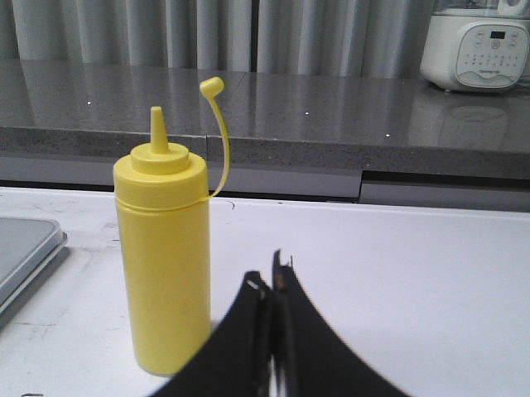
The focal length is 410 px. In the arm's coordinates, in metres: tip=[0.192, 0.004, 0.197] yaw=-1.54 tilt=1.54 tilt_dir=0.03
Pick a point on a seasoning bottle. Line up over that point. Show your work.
Seasoning bottle: at (162, 256)
Spot straight below the gripper: below the picture
Gap right in the picture ~ -0.069 m
Gap up in the picture ~ 0.136 m
Picture right, in the arm's axes = (cos(yaw), sin(yaw)) = (cos(-1.54), sin(-1.54)) = (0.031, -1.000)
Picture up, in the arm's axes = (-sin(yaw), cos(yaw)) = (1.000, 0.031)
Move = gap right * picture right + gap up * picture up = -0.069 * (0.031, -1.000) + 0.136 * (1.000, 0.031) = (0.134, 0.073) m
Target = tip + move = (0.192, 0.004) + (0.134, 0.073) = (0.326, 0.077) m
Length of the move = sqrt(0.134**2 + 0.073**2) = 0.153 m
Lined up already (within 0.02 m)? 0.153 >= 0.02, so no
